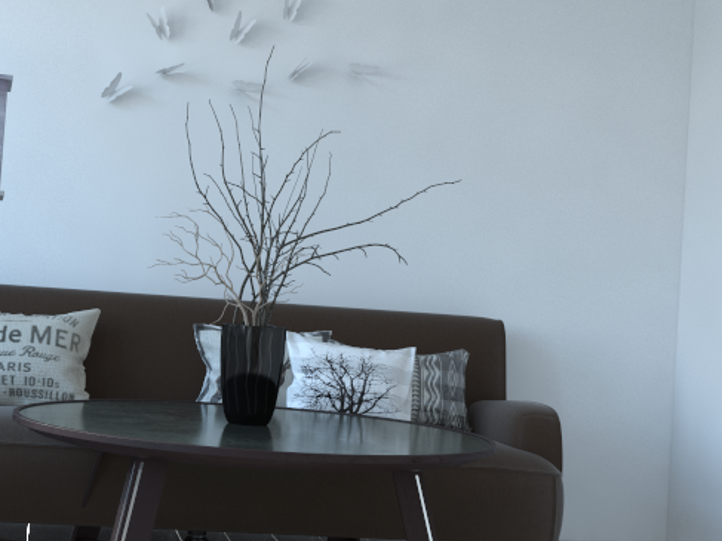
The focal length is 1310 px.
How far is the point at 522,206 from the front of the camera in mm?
5137

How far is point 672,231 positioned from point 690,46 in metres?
0.74

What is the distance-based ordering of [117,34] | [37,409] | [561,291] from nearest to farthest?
1. [37,409]
2. [117,34]
3. [561,291]

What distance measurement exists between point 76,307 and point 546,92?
78.8 inches

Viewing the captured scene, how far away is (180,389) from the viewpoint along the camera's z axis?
4.53m

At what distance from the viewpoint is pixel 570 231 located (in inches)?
204

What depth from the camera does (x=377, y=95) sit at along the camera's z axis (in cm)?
501

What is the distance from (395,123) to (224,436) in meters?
2.10

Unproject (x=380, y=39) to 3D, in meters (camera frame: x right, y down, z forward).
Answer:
(0.07, -0.88, 5.02)

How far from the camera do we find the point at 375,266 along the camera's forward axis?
5.00 m

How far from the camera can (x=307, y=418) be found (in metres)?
3.91

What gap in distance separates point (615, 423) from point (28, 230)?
2.36 m

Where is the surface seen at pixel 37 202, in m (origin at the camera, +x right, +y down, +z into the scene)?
(-1.18, -0.25, 4.72)

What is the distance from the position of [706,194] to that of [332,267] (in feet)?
4.73

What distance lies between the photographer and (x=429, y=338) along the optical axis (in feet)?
15.7

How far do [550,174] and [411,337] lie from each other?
3.00ft

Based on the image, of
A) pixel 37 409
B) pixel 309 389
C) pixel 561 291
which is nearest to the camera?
pixel 37 409

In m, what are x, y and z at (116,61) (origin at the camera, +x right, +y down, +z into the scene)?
(-0.90, -0.77, 4.79)

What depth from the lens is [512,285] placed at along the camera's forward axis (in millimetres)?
5124

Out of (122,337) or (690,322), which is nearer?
(122,337)

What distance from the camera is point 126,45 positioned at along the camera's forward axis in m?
4.80

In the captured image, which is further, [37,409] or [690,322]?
[690,322]

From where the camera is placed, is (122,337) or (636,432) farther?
(636,432)
